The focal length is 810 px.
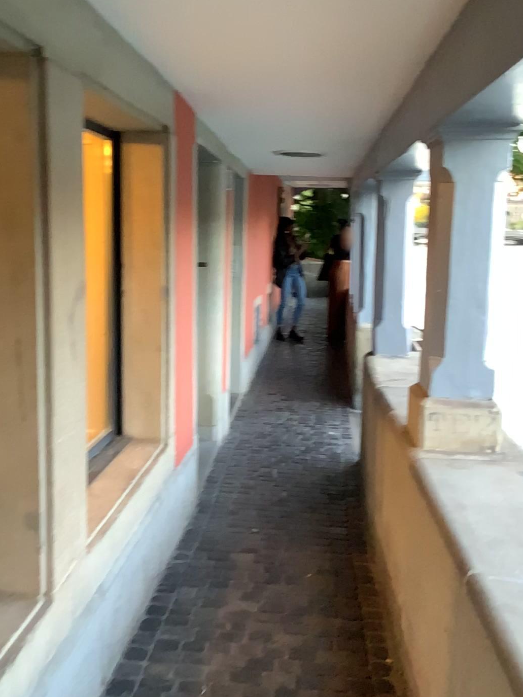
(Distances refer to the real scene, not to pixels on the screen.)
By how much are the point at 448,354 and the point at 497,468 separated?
0.48 m

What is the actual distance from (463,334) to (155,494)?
138cm

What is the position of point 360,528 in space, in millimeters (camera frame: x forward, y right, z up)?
(4071, 496, -905)

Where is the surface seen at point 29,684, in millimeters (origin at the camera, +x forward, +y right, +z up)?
(1900, -547, -795)

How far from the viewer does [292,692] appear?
2574 millimetres

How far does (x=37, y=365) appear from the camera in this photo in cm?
205

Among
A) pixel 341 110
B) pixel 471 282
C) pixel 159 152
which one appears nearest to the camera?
pixel 471 282

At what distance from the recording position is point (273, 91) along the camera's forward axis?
364 cm

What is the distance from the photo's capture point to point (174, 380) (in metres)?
3.84

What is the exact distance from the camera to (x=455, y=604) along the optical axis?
74.3 inches

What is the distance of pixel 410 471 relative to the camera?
9.33 ft

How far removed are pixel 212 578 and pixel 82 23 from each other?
2.21 meters

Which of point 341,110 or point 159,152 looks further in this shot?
point 341,110

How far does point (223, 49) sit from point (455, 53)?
2.90ft

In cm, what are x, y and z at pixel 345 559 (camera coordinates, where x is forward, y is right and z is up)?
(368, 38, -96)

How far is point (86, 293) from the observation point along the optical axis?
3250 mm

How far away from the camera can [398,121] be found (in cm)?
416

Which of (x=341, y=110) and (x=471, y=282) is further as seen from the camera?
(x=341, y=110)

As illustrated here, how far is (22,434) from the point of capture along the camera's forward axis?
2.09 m

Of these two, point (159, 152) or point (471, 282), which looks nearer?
point (471, 282)

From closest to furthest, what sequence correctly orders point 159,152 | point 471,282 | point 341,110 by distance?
1. point 471,282
2. point 159,152
3. point 341,110

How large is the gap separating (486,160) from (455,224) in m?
0.24

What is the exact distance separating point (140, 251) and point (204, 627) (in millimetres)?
1614
